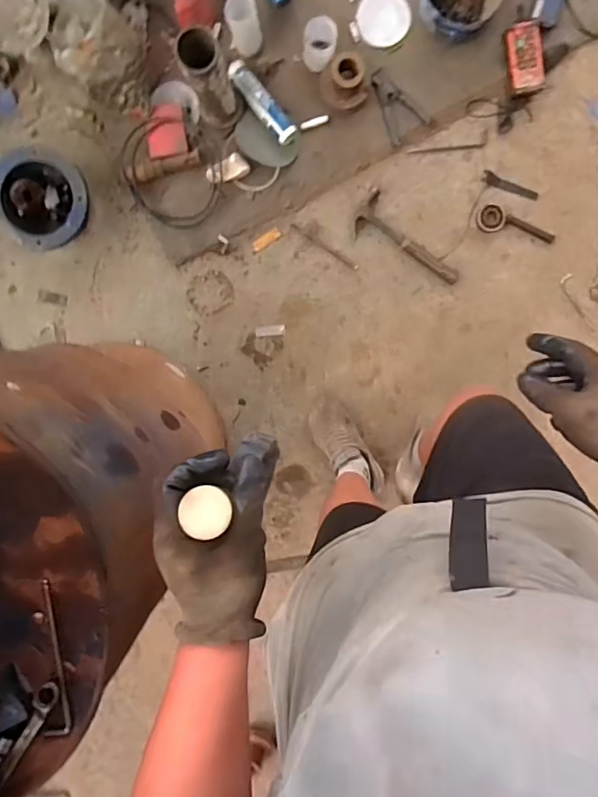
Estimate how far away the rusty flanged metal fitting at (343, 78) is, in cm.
125.7
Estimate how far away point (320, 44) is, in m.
1.21
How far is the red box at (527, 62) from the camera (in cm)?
129.5
